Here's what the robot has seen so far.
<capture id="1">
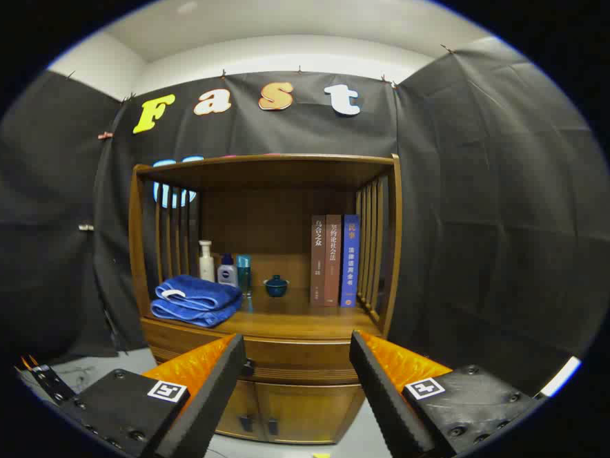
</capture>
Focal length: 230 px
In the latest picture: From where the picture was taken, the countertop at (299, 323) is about 45.8 cm away.
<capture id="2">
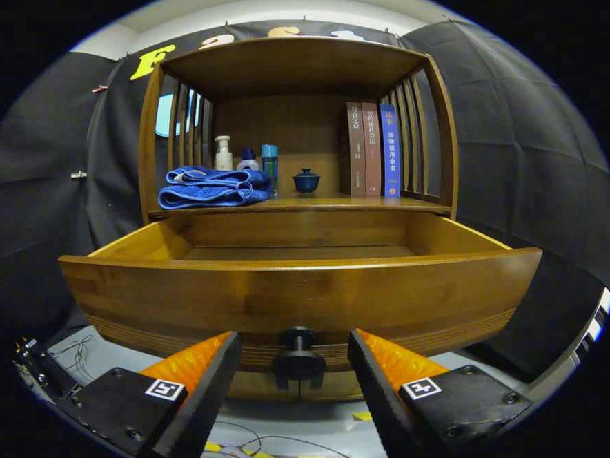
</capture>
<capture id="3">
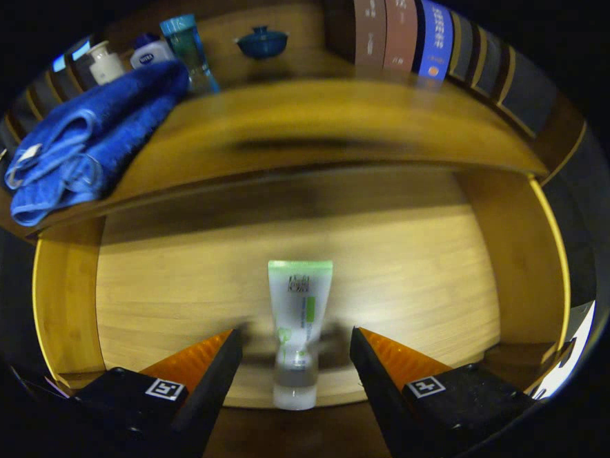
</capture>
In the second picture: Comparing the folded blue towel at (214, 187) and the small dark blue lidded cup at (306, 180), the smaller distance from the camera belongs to the folded blue towel.
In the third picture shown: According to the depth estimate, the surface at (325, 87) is 15.8 cm from the camera.
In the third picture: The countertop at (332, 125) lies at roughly 12.6 cm from the camera.
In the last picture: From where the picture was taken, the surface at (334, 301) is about 18.1 cm away.
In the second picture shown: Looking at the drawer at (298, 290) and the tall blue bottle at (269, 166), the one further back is the tall blue bottle.
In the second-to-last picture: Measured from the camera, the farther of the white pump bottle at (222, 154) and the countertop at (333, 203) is the white pump bottle.
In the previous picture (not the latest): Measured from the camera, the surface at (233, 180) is 36.5 cm away.
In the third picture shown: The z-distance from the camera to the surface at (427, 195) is 23.2 cm.
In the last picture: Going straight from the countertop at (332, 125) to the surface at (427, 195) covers 16.6 cm.
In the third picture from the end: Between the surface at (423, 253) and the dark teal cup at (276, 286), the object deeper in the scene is the surface at (423, 253).
